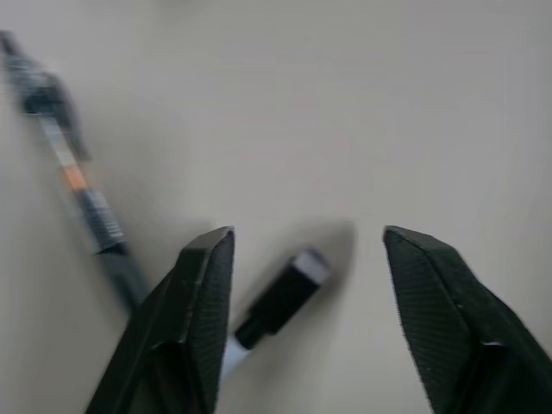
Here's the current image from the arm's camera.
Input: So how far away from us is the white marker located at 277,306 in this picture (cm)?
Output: approximately 11.8 cm
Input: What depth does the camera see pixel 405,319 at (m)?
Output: approximately 0.091 m
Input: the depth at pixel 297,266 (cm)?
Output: approximately 11.7 cm
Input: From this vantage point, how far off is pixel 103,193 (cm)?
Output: approximately 12.8 cm
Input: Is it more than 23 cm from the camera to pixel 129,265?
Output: no
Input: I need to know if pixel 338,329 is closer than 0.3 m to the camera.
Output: yes
